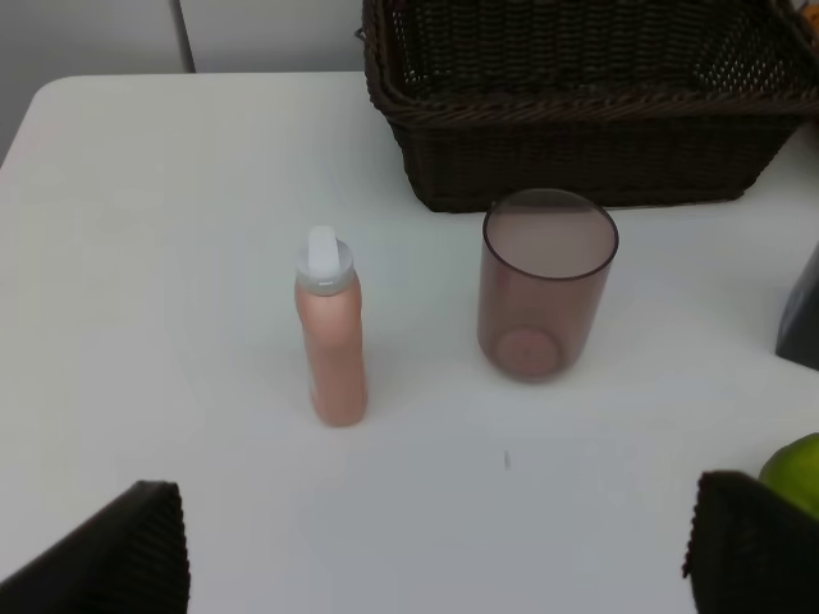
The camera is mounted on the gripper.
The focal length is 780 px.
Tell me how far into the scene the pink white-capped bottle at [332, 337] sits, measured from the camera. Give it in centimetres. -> 38.3
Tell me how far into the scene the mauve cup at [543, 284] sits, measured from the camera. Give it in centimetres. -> 38.3
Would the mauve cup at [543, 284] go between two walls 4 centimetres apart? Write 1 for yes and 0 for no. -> 0
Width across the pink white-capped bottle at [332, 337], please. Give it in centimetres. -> 3.0
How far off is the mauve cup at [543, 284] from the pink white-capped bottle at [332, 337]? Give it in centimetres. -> 10.7
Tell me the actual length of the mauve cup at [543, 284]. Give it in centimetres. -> 11.0
